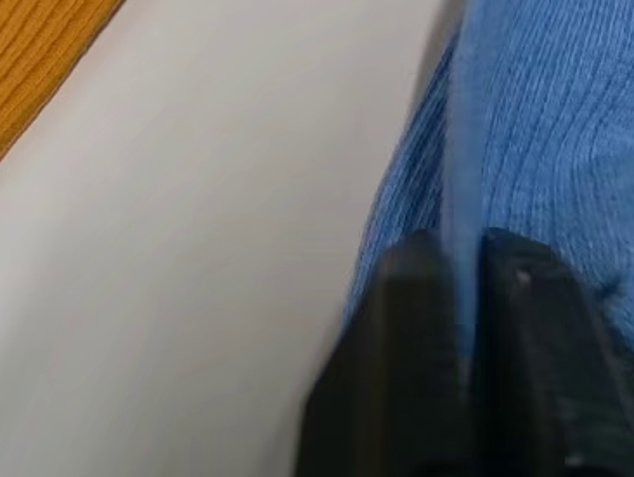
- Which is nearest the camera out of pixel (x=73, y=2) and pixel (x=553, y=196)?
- Pixel (x=553, y=196).
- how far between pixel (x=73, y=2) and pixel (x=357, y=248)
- 7.0 centimeters.
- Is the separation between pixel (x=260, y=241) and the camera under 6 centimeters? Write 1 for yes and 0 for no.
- 0
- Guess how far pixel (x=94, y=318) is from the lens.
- 10.9 centimeters.
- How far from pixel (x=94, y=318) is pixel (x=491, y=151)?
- 6.5 centimeters.
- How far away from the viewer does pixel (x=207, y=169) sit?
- 11.8 centimeters.
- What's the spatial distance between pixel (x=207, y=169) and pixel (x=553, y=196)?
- 5.7 centimeters.
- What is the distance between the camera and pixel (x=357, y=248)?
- 11.0 centimeters.
